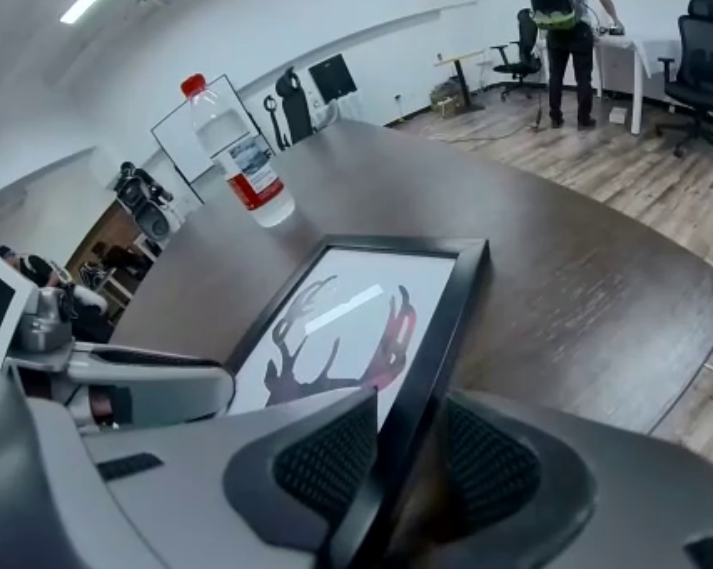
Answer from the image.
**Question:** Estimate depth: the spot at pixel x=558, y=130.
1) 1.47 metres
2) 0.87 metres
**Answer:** 1

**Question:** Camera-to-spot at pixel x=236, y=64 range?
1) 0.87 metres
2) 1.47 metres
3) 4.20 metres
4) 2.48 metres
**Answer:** 4

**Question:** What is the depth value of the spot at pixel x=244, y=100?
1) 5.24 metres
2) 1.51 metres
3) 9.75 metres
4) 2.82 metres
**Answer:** 4

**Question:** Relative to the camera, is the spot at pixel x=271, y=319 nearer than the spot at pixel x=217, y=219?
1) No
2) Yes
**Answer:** 2

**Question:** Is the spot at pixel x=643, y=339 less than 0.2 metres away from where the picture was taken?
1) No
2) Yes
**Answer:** 2

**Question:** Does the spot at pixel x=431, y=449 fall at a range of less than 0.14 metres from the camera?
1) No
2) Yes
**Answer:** 2

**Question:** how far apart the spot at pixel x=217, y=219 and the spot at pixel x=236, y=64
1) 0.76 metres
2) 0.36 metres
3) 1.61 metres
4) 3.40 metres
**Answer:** 4

